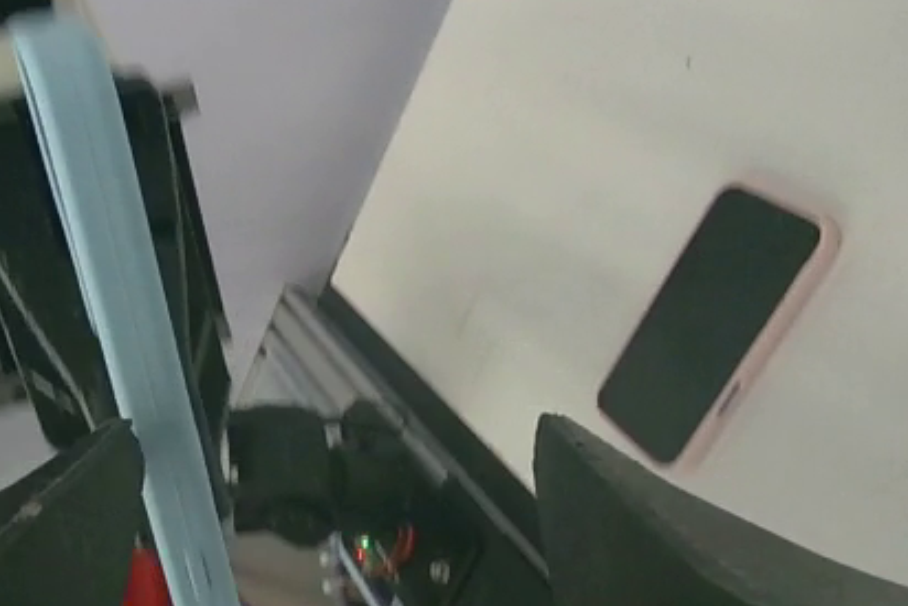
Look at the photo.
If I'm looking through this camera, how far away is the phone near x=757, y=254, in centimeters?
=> 42.7 centimeters
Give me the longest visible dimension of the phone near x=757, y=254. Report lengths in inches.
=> 5.6 inches
